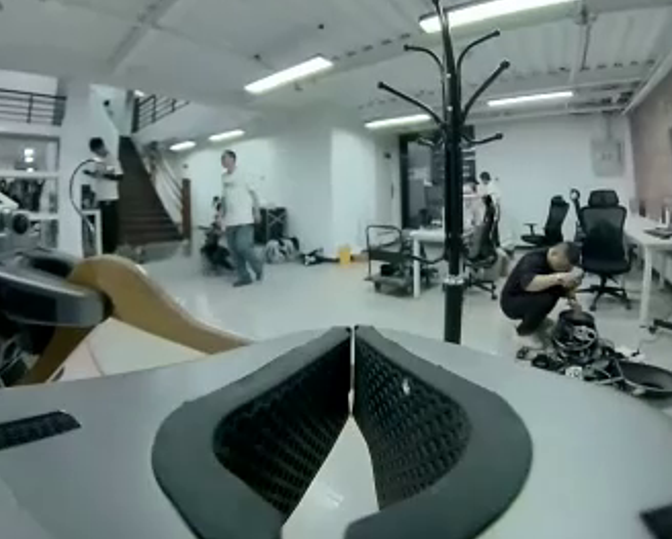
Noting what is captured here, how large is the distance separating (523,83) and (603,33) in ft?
4.89

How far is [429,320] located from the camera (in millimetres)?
3005

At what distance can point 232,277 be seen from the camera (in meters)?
4.55

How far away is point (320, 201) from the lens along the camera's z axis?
199.01 inches

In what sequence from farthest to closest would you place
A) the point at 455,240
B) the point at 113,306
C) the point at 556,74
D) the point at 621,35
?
the point at 556,74 > the point at 621,35 > the point at 455,240 > the point at 113,306

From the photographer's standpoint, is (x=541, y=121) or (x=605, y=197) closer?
(x=605, y=197)

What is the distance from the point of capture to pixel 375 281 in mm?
3752

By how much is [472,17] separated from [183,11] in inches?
88.42

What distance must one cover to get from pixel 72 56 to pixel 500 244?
18.516ft

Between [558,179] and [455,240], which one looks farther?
[558,179]

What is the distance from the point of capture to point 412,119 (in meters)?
4.42

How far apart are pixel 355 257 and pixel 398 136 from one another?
2275 millimetres

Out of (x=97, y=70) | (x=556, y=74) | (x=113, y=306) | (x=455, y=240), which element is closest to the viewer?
(x=113, y=306)

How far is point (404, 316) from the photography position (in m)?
3.13

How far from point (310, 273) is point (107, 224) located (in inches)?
120.31

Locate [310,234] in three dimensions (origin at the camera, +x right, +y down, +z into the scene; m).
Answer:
(-0.442, -0.587, 5.329)

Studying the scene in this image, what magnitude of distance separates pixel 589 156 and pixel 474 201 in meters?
2.53

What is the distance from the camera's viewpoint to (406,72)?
355.1 cm

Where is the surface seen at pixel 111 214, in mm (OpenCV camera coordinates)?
(-3212, -617, 3872)

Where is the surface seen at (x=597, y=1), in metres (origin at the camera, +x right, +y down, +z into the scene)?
(2.229, -2.056, 1.416)

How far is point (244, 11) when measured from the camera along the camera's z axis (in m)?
2.06

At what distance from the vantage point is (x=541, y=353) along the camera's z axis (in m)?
2.09
